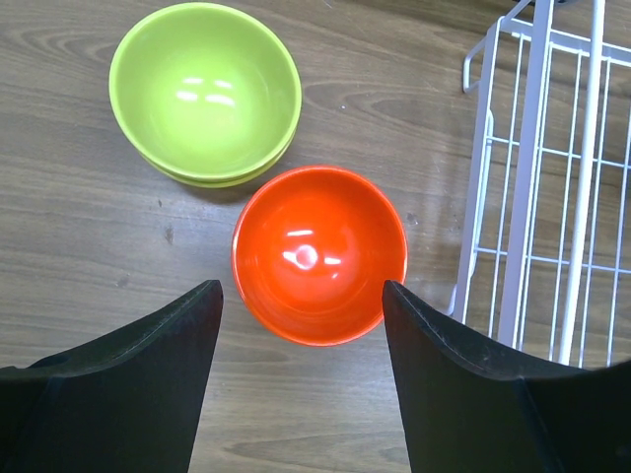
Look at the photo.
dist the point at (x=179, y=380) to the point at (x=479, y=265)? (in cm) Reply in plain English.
The distance is about 28.7 centimetres.

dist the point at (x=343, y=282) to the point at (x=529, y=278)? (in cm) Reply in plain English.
The distance is about 18.2 centimetres.

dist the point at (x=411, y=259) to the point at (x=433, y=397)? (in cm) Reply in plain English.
The distance is about 23.9 centimetres.

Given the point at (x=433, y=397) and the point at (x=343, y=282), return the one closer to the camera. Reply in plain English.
Should be the point at (x=433, y=397).

